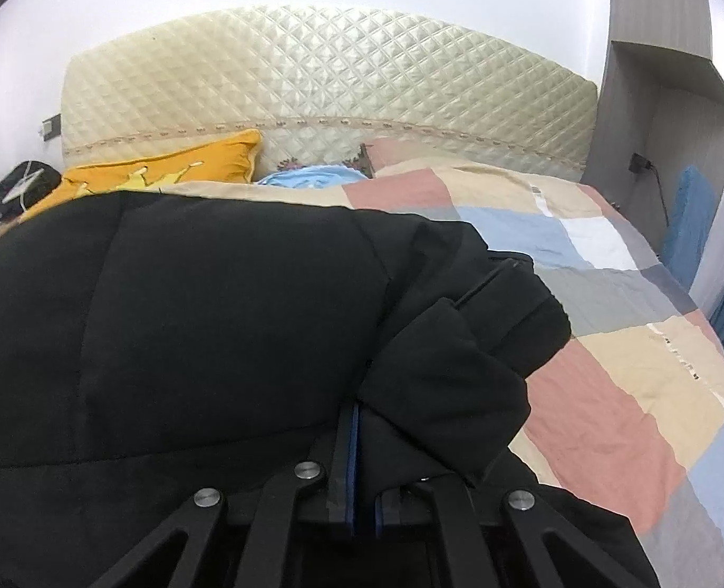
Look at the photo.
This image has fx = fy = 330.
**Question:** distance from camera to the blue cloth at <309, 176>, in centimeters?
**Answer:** About 69.5 cm

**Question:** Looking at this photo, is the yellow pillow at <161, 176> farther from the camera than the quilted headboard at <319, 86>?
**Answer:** No

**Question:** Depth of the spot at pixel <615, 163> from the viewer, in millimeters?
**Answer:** About 917 mm

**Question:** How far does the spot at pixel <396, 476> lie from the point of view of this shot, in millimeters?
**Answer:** About 76 mm

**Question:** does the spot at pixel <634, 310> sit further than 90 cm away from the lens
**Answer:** No

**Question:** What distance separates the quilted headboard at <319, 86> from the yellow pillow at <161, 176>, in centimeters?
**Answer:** About 45.6 cm

